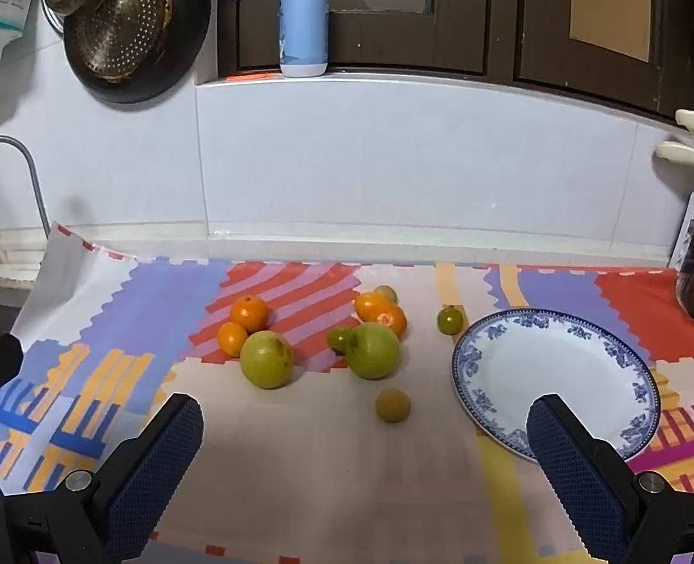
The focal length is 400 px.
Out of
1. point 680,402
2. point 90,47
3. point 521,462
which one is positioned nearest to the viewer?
point 521,462

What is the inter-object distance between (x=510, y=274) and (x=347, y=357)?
0.893 feet

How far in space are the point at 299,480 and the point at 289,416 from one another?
64mm

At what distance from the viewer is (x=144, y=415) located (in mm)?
302

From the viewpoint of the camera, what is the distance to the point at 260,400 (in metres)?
0.326

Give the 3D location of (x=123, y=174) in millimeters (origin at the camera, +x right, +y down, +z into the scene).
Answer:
(-318, -150, 484)

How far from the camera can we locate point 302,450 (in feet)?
0.928

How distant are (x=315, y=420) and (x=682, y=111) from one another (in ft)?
1.853

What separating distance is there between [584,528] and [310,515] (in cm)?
21.3

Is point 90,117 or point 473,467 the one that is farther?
point 90,117

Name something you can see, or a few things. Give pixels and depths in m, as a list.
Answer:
- small yellowish fruit (393, 406): 0.302 m
- patterned mat (295, 480): 0.259 m
- greener apple (374, 349): 0.331 m
- blue-rimmed plate (559, 351): 0.371 m
- large yellow-green apple (266, 361): 0.323 m
- small green lime-like fruit (450, 320): 0.399 m

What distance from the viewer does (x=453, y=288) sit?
484mm

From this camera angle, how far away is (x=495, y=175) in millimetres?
462

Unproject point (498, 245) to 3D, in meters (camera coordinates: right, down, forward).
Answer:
(0.201, -0.048, 0.497)

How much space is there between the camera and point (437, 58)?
451mm

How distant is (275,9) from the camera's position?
1.400 feet

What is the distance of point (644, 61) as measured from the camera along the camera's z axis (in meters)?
0.412

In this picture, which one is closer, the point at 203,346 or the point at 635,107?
the point at 203,346
